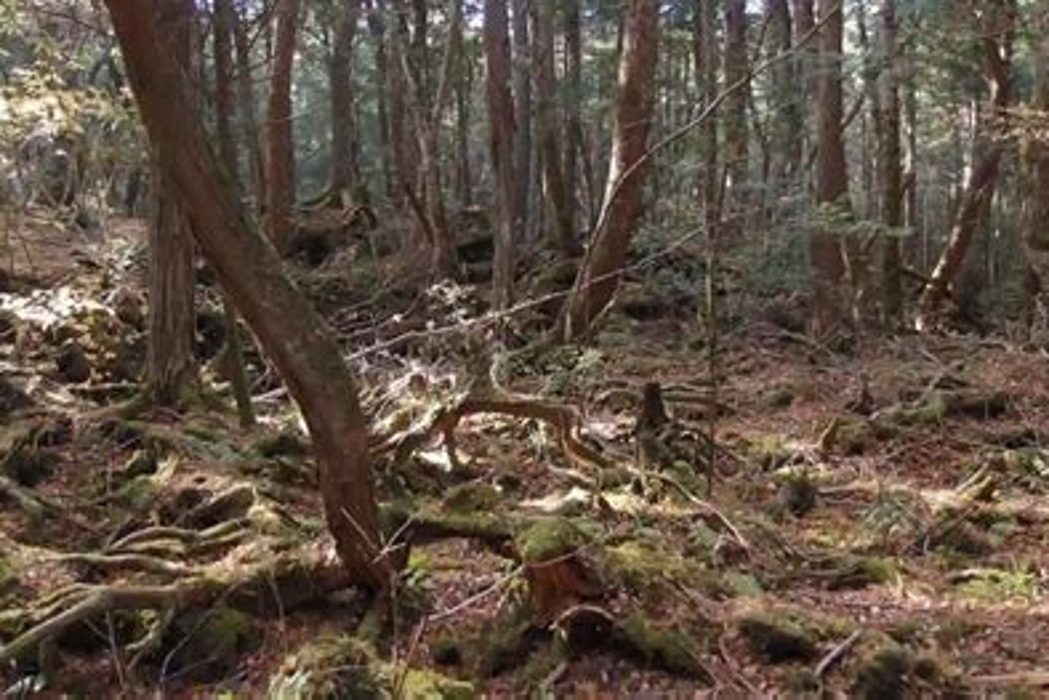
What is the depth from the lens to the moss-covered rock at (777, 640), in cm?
621.5
